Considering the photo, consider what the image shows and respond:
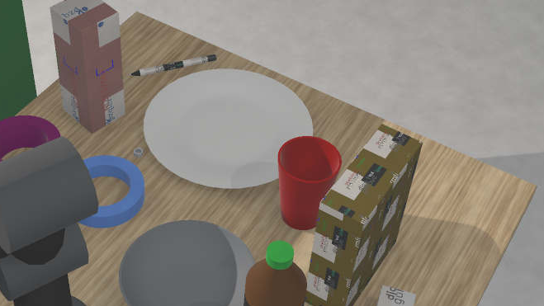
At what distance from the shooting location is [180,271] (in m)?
1.193

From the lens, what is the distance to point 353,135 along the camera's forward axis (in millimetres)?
1395

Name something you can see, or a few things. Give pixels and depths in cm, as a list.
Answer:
- box [89,59]: 126.1 cm
- bowl [186,276]: 118.8 cm
- pen [174,65]: 146.4 cm
- bottle [273,304]: 101.0 cm

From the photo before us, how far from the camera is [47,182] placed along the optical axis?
2.714 ft

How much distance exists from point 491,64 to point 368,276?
1.582 metres

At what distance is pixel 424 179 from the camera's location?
1343 mm

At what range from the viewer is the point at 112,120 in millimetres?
1376

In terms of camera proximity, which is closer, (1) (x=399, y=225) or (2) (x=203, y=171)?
(1) (x=399, y=225)

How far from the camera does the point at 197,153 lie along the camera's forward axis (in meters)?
1.341

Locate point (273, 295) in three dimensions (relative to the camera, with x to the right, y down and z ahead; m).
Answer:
(0.002, 0.157, 1.007)

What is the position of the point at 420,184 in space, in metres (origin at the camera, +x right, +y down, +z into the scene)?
(0.217, 0.046, 1.335)

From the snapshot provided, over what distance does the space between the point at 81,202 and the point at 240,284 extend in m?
0.369

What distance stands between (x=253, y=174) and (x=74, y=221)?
0.479 m

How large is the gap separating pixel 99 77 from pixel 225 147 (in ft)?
0.691

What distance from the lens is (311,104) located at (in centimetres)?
143.7

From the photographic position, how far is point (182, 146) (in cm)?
134.7
